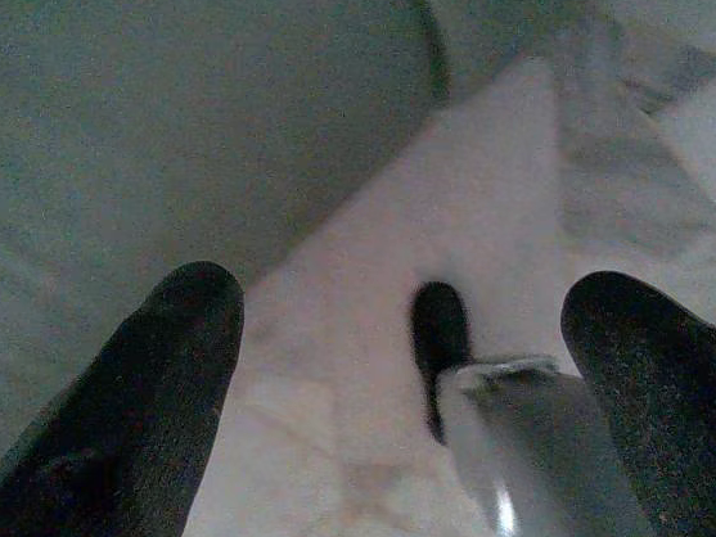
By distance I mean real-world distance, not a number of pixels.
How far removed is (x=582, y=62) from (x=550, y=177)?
15.1 cm

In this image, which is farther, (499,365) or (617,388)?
(499,365)

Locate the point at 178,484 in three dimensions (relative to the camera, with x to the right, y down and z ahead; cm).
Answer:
(-2.5, 3.1, 7.5)

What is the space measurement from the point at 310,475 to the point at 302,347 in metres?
0.161

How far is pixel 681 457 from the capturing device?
70mm

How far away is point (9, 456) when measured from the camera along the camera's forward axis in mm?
62

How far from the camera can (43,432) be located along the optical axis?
6.2cm

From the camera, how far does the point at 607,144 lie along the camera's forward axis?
63.5cm

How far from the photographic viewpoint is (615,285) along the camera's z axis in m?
0.092

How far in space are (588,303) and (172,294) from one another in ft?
0.242

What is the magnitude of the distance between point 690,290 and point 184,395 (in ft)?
2.294

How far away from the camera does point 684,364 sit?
7.0cm

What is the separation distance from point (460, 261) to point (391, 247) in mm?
89

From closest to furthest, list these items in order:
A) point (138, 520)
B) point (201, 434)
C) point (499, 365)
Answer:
point (138, 520)
point (201, 434)
point (499, 365)

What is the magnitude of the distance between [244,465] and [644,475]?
25.99 inches

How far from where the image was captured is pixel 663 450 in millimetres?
74

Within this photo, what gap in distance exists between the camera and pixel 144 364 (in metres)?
0.070

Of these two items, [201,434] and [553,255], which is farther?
[553,255]

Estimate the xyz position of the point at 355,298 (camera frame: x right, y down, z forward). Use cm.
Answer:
(-0.3, 3.8, 66.7)

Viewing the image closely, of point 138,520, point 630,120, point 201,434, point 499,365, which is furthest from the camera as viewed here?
point 630,120

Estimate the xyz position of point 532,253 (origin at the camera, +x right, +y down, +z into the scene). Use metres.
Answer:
(0.217, -0.019, 0.643)

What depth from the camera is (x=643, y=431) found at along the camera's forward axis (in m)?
0.079

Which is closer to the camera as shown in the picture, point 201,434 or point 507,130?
point 201,434
